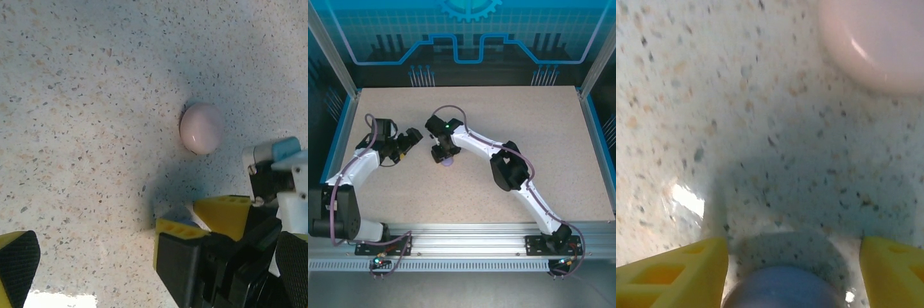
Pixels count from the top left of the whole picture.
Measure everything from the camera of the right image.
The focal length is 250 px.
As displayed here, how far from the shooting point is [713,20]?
0.08m

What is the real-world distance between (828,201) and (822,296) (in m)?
0.03

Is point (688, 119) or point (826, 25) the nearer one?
point (826, 25)

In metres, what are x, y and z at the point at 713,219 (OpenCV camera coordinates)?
(-0.021, 0.025, 0.097)

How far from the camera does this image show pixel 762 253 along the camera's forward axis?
0.317 ft

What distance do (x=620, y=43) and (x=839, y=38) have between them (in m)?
0.07

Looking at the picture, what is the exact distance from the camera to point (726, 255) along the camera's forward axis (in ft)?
0.30

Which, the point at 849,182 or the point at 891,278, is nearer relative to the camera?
the point at 891,278

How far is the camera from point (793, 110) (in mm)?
84

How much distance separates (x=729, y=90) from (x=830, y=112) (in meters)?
0.03

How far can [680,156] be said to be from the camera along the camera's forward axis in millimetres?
94

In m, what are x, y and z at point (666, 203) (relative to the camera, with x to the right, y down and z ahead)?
(-0.039, 0.019, 0.099)

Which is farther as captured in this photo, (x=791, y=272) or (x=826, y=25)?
(x=791, y=272)

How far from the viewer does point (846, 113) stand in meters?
0.08

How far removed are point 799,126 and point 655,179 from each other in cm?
5.7

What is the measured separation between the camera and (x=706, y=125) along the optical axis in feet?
0.29

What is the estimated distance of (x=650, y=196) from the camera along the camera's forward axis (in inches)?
3.91
